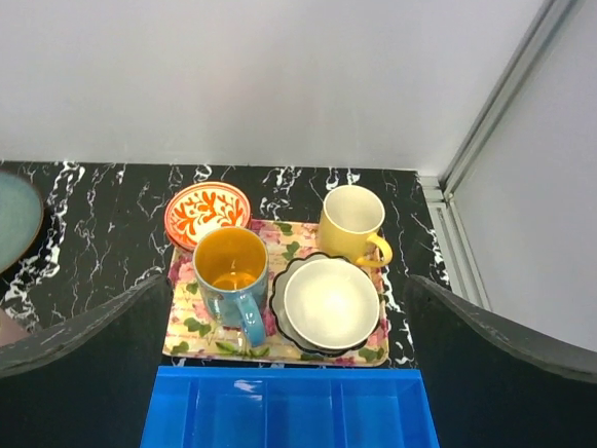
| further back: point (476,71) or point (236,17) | Point (476,71). |
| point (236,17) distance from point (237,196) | 226 millimetres. |
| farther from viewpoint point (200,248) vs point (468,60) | Point (468,60). |
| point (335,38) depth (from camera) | 522 millimetres. |
